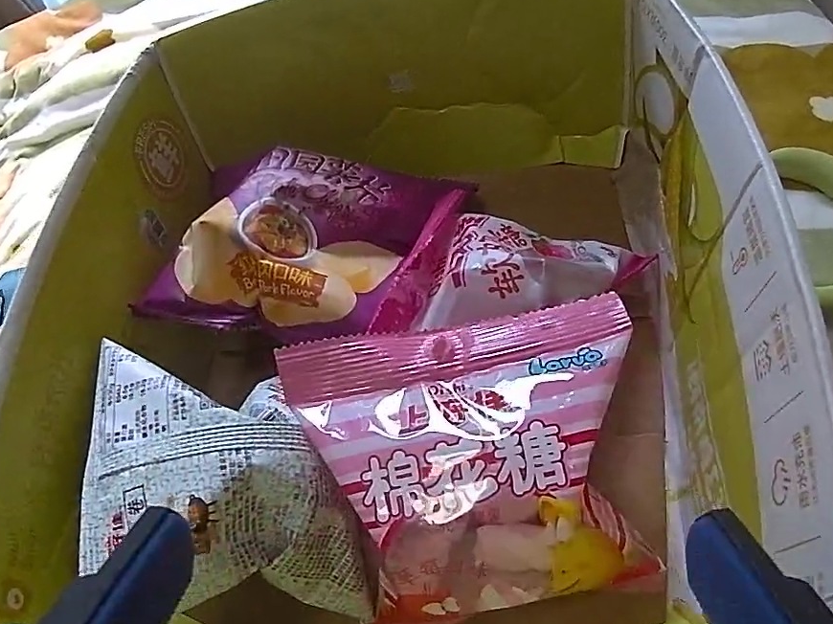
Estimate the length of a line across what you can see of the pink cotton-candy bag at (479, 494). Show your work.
Physical span ~ 9.2 cm
Endpoints: (451, 328), (499, 608)
Span in pixels = sqrt((499 - 451)**2 + (608 - 328)**2) = 284 px
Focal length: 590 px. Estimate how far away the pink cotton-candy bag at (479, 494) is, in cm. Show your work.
Depth = focal length * physical span / span in pixels = 590 * 9.2 / 284 = 19.1 cm
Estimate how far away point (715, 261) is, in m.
0.175
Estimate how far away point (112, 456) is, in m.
0.173
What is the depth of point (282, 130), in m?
0.286
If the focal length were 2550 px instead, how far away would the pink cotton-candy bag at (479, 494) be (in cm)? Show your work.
Depth = focal length * physical span / span in pixels = 2550 * 9.2 / 284 = 82.6 cm
